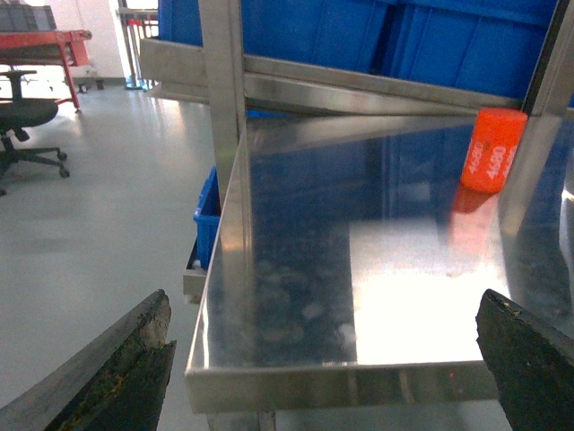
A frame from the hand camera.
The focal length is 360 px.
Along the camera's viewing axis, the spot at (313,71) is 69.8 cm out.
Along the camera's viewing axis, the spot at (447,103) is 73.9 cm out.
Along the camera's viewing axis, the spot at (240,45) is 61.6 cm out.
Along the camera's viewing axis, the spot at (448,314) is 24.6 cm out.
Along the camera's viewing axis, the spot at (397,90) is 72.1 cm out.
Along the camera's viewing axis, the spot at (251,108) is 71.2 cm out.
